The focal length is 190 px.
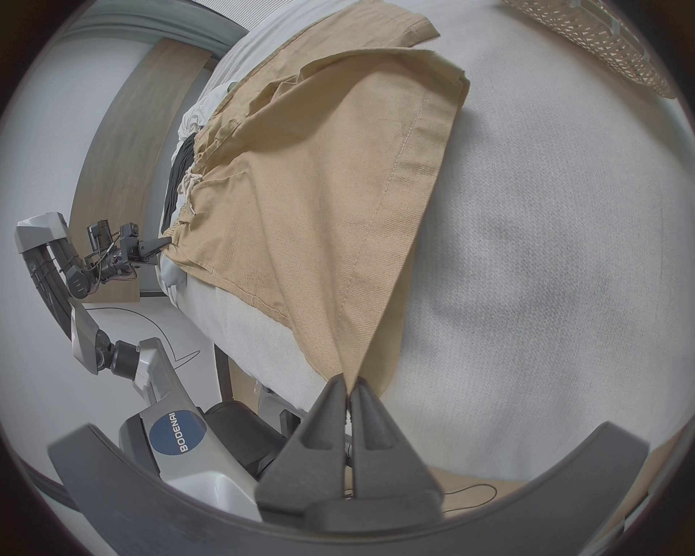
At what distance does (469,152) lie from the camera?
0.09m

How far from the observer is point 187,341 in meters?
0.86

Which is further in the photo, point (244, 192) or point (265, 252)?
point (244, 192)

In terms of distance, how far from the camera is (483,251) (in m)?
0.09

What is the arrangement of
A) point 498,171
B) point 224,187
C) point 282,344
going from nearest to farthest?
point 498,171 < point 282,344 < point 224,187

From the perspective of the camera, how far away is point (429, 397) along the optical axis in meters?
0.10

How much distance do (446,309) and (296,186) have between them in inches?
5.97

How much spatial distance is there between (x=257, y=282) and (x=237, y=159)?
183 mm

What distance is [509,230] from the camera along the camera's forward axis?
7.9 cm

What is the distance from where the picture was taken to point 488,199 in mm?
84

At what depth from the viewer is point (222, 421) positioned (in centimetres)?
22.0

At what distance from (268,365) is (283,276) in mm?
115

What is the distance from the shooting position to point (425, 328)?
105 mm

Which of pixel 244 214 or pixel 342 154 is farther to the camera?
pixel 244 214

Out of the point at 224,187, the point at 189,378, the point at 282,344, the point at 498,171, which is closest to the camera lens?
the point at 498,171

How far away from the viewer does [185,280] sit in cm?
35.5

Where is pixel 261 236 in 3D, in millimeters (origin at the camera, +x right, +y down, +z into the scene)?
(-88, -44, 181)

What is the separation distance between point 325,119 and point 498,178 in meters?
0.15

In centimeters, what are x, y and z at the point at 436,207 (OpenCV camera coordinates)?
(5.2, -4.2, 9.9)

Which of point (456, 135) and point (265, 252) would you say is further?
point (265, 252)

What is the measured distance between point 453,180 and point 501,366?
0.362 feet

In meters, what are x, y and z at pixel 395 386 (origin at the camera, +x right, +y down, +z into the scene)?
(0.033, 0.072, 0.114)

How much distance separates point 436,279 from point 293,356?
0.456 feet
